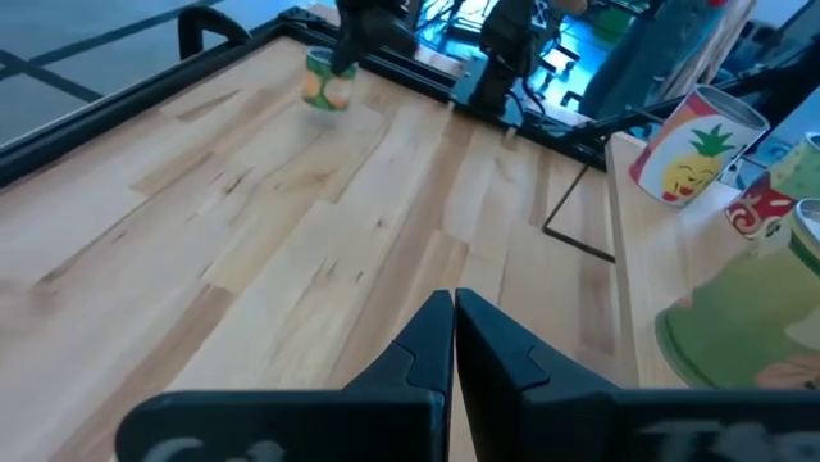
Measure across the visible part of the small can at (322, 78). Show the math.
Real span ≈ 6.1 cm
Endpoints: (303, 76), (353, 82)
Apparent span = √((353 - 303)² + (82 - 76)²) = 50 px
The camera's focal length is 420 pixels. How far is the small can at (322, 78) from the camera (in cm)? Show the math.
Depth = focal length · real span / apparent span = 420 · 6.1 / 50 = 51.2 cm
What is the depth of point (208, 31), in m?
0.602
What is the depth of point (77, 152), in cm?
40.7
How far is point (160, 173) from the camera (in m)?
0.419
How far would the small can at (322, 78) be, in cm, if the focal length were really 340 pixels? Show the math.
Depth = focal length · real span / apparent span = 340 · 6.1 / 50 = 41.5 cm
